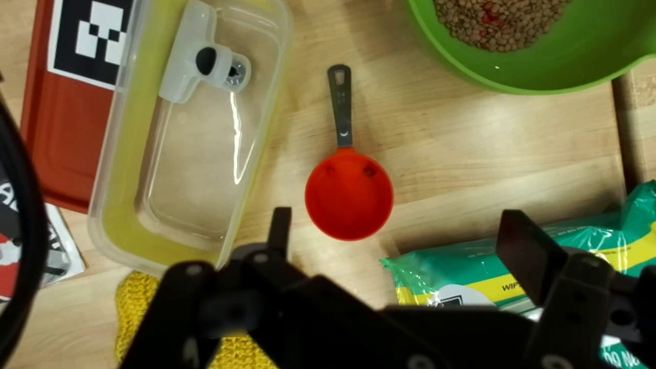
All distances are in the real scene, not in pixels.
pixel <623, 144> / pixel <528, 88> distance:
147 millimetres
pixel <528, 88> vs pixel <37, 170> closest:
pixel <528, 88>
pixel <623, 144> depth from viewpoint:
335 millimetres
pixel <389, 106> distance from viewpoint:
332 millimetres
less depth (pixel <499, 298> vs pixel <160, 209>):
pixel <499, 298>
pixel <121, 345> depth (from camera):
363 millimetres
